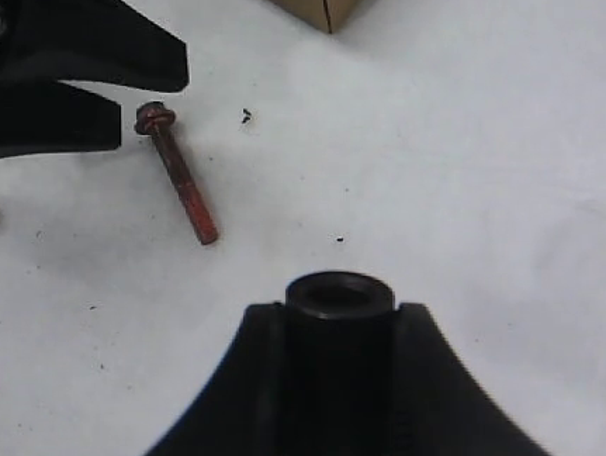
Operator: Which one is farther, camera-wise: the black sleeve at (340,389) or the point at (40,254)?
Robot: The more distant is the point at (40,254).
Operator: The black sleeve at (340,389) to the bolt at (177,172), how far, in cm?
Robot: Best guess: 24.3 centimetres.
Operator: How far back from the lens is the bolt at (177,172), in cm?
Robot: I'd estimate 33.5 centimetres.
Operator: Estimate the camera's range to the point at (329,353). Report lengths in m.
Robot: Maybe 0.105 metres.
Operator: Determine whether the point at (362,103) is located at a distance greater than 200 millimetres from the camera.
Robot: Yes
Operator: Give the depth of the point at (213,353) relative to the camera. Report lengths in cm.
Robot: 32.0 centimetres.
